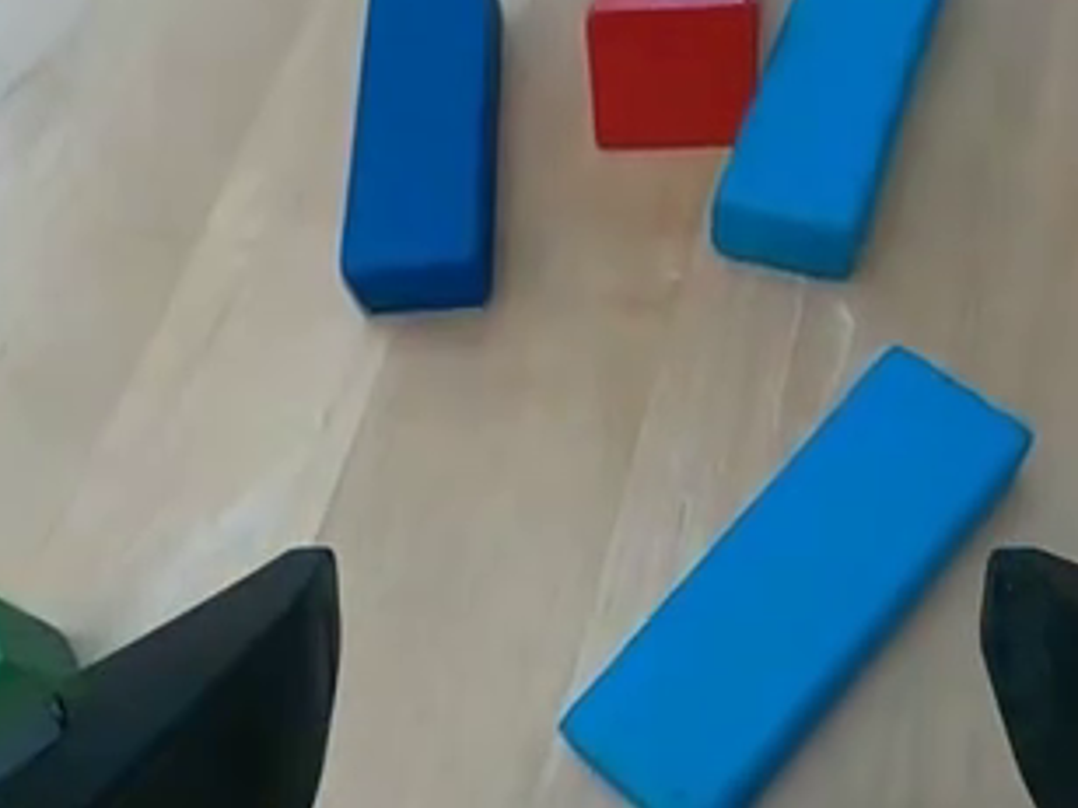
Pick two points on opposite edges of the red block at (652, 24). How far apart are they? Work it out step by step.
Actual size ≈ 2.9 cm
Opposite edges: (589, 24), (757, 24)
Size in pixels = 757 − 589 = 168 px
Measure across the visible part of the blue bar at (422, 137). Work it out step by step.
Actual size ≈ 2.6 cm
Opposite edges: (354, 136), (494, 140)
Size in pixels = √((494 − 354)² + (140 − 136)²) = 140 px
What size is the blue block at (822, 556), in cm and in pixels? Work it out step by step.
Actual size ≈ 7.5 cm
Opposite edges: (628, 796), (961, 386)
Size in pixels = √((961 − 628)² + (796 − 386)²) = 528 px
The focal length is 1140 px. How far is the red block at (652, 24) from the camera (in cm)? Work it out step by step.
Depth = focal length × actual size ÷ size in pixels = 1140 × 2.9 ÷ 168 = 19.7 cm
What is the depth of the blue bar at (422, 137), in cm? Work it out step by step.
Depth = focal length × actual size ÷ size in pixels = 1140 × 2.6 ÷ 140 = 21.2 cm
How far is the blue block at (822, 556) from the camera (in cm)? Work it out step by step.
Depth = focal length × actual size ÷ size in pixels = 1140 × 7.5 ÷ 528 = 16.2 cm
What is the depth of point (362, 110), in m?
0.209
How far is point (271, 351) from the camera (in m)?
0.205
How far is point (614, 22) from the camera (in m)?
0.195
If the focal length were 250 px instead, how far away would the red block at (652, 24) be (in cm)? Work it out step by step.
Depth = focal length × actual size ÷ size in pixels = 250 × 2.9 ÷ 168 = 4.3 cm
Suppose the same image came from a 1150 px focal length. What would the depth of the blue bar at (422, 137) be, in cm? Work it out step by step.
Depth = focal length × actual size ÷ size in pixels = 1150 × 2.6 ÷ 140 = 21.4 cm
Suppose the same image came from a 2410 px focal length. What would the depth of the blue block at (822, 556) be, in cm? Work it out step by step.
Depth = focal length × actual size ÷ size in pixels = 2410 × 7.5 ÷ 528 = 34.2 cm
